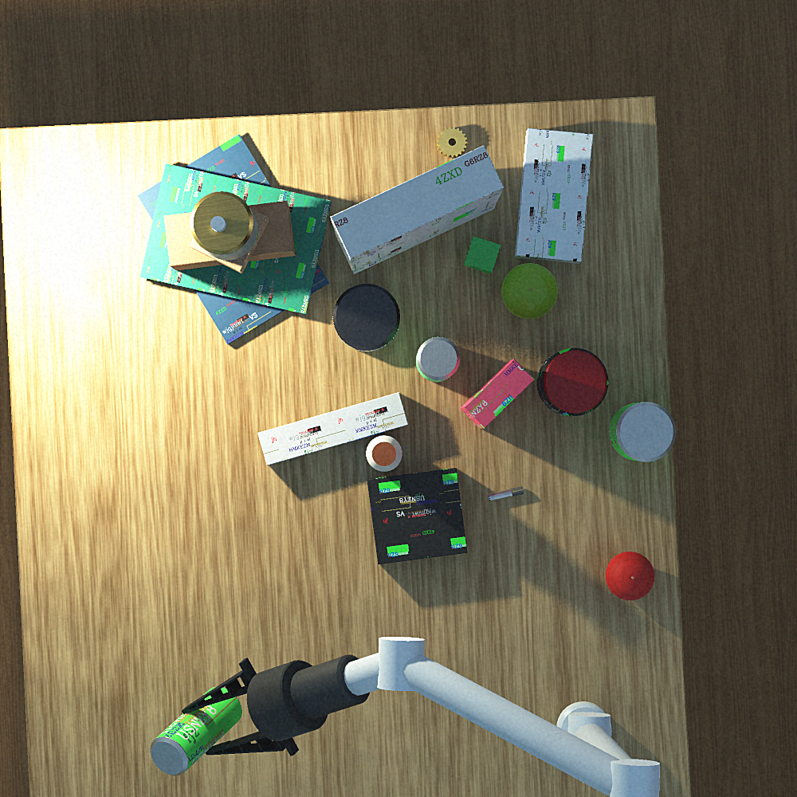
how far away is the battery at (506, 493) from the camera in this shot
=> 3.12 metres
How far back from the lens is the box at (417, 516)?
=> 3.10 metres
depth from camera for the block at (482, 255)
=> 3.10 metres
